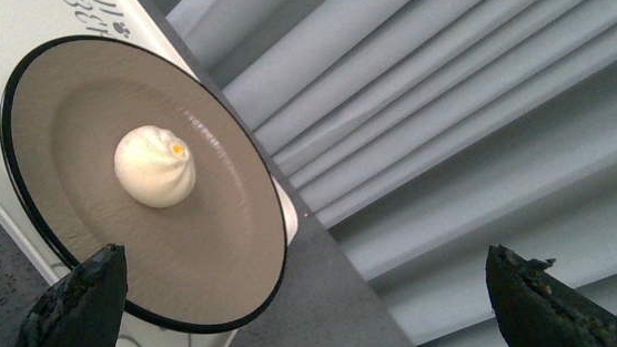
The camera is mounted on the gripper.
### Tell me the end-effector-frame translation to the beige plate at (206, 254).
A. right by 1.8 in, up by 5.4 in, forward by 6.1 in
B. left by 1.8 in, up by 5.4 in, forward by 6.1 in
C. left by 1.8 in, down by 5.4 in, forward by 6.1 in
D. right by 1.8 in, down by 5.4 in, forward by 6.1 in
C

